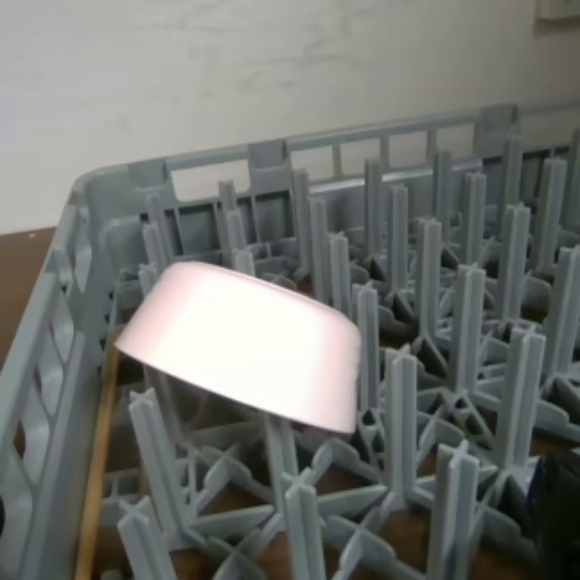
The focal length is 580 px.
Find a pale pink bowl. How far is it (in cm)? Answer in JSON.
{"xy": [232, 333], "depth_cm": 23.6}
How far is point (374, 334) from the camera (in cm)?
29.4
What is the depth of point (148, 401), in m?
0.24
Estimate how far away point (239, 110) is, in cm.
59.3
